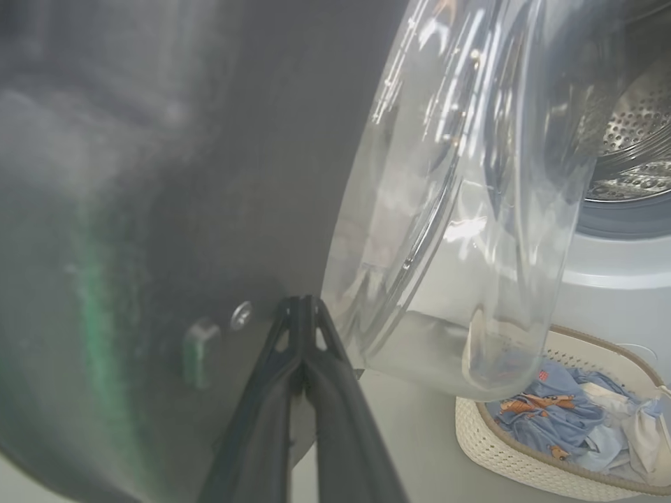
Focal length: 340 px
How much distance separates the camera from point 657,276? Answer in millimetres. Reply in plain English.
Its depth is about 502 millimeters.

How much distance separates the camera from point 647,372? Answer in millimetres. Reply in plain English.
Its depth is about 539 millimeters.

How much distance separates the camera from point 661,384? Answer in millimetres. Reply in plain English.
Its depth is about 518 millimeters.

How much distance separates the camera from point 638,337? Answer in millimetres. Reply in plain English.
Its depth is about 568 millimeters.

